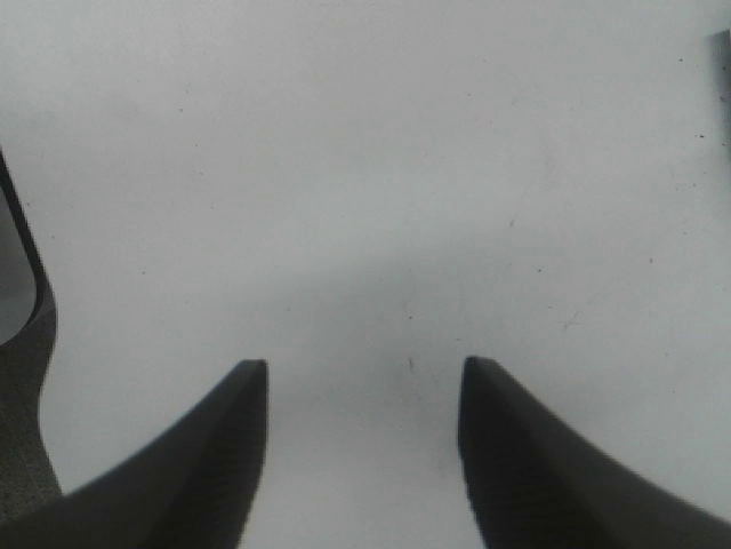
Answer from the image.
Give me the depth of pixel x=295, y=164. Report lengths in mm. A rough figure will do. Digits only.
252
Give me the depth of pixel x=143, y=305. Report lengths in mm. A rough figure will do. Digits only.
248
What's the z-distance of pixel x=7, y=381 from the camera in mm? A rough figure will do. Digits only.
242
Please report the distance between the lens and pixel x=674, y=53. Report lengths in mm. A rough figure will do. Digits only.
276
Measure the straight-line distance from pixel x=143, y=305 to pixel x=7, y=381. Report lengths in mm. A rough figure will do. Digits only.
63
